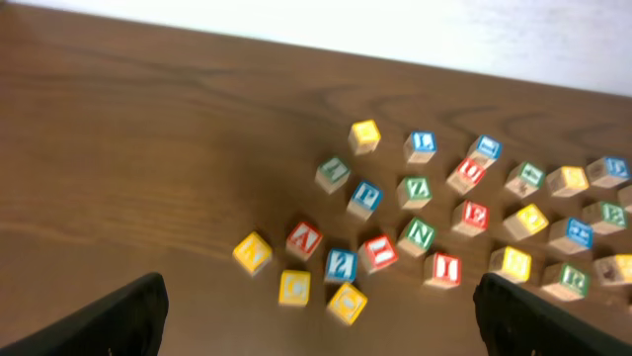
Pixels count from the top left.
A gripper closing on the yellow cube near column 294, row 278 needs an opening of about 29 millimeters.
